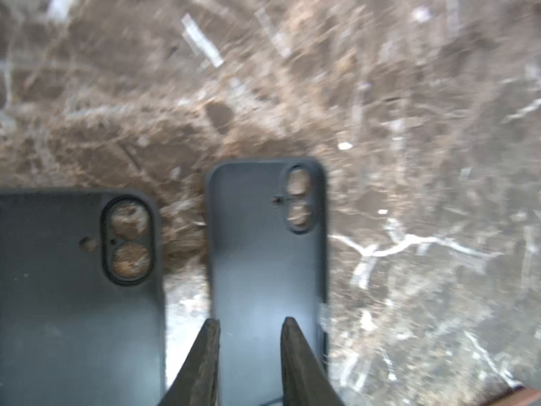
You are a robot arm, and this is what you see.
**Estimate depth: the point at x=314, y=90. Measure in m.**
It's roughly 0.145 m from the lens.

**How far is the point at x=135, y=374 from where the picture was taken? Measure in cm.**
Estimated at 10.7 cm.

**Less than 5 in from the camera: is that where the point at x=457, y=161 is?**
nope

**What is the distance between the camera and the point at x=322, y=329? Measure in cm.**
Roughly 16.0 cm from the viewpoint.

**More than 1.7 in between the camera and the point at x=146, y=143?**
yep

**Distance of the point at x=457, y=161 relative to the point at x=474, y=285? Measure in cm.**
Estimated: 11.5 cm.

